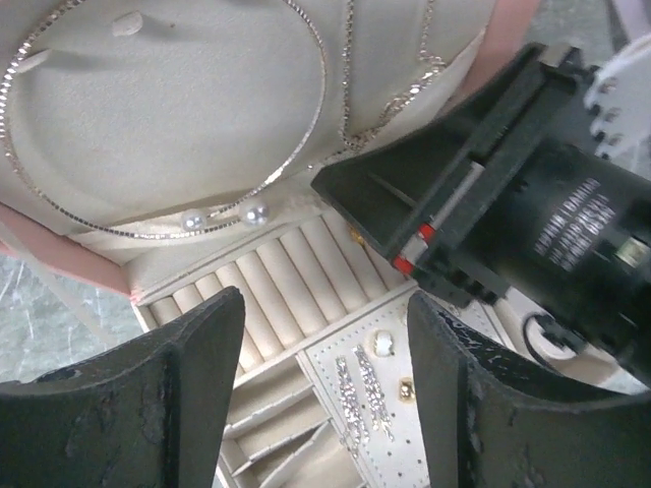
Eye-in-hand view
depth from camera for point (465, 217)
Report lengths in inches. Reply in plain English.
From where the picture was taken, point (465, 217) is about 5.8 in away.
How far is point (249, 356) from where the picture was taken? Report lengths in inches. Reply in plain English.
Relative to the camera, point (249, 356) sits at a depth of 9.7 in.
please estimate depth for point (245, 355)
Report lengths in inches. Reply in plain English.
From the viewpoint of this photo, point (245, 355) is 9.7 in away.
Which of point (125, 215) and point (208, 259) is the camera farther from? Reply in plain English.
As for point (125, 215) and point (208, 259), the farther away is point (208, 259).
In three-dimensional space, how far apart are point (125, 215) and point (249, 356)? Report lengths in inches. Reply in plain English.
Point (125, 215) and point (249, 356) sit about 4.0 in from each other.
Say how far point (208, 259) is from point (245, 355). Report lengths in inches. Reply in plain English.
Straight-line distance, point (208, 259) to point (245, 355): 2.3 in.
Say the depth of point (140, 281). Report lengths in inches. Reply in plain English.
Measured from the camera, point (140, 281) is 9.3 in away.
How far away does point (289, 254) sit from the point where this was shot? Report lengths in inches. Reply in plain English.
Point (289, 254) sits 10.1 in from the camera.
